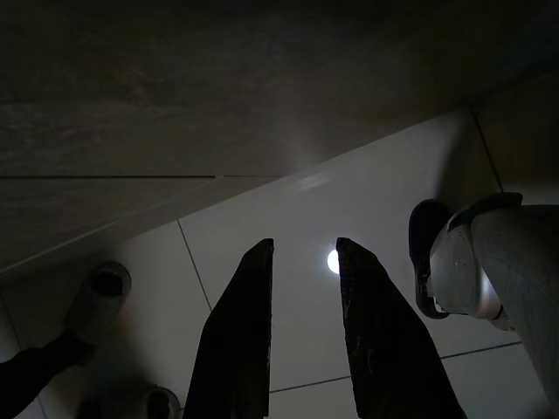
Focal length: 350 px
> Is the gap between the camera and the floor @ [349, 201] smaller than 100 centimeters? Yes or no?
yes
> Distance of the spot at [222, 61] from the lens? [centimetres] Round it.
11 centimeters.
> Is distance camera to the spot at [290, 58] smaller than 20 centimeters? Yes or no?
yes
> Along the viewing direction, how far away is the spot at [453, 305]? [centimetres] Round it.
About 30 centimeters from the camera.
